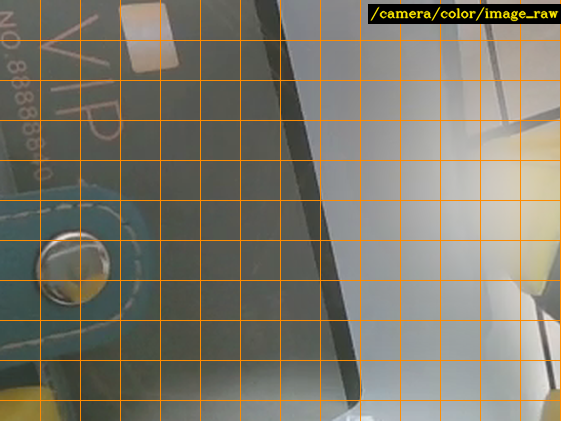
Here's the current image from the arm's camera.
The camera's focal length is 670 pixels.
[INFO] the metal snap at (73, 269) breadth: 1.0 cm
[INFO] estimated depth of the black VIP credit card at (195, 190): 11.4 cm
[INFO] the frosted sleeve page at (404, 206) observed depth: 15.6 cm
